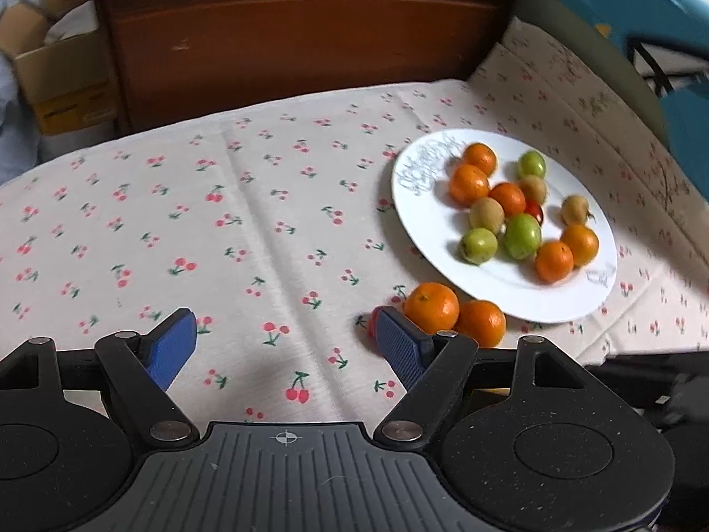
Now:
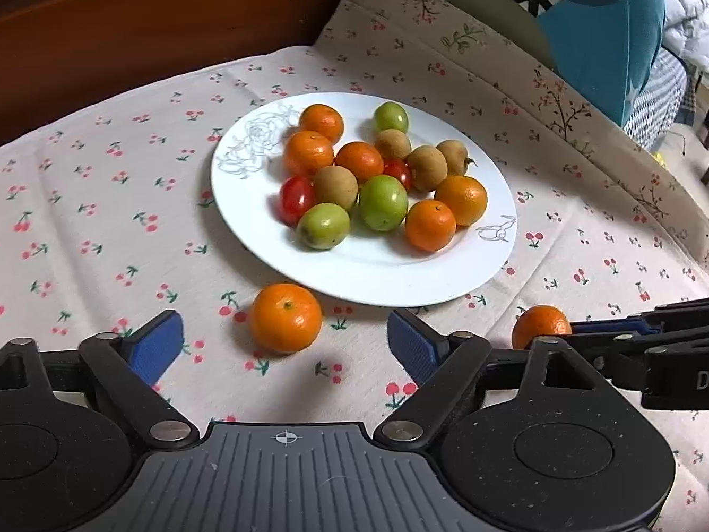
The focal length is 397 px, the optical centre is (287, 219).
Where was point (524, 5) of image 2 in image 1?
[651, 84]
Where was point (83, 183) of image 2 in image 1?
[274, 171]
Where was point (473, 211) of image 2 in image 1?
[586, 256]
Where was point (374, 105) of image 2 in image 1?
[520, 150]
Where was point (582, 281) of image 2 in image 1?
[656, 332]
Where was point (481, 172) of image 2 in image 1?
[597, 225]
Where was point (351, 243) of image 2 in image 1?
[495, 264]
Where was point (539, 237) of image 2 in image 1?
[630, 287]
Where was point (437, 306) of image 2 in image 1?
[548, 325]
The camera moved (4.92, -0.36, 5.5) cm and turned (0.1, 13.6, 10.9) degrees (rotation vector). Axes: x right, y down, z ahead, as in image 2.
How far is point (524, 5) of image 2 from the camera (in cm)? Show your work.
In image 1: (651, 84)
Lens distortion: too large to triangulate
Depth by eye ≈ 24.6 cm
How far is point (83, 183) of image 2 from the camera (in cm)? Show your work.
In image 1: (274, 171)
Lens distortion: too large to triangulate
Depth by eye ≈ 24.6 cm
